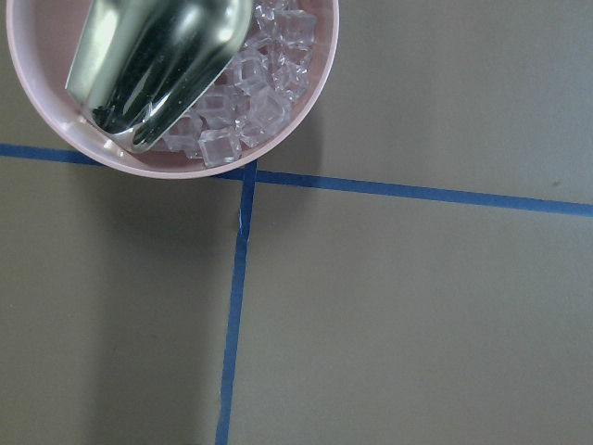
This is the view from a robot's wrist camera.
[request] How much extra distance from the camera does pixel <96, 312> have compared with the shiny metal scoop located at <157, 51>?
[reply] 2.7 inches
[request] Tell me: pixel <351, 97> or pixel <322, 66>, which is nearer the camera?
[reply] pixel <322, 66>
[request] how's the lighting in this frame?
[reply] It's fairly dim, with soft shadows on the table.
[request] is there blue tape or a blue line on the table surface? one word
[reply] Yes
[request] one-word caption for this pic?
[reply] Ice
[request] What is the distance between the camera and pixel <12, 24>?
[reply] 10.2 inches
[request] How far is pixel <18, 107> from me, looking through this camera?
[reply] 13.7 inches
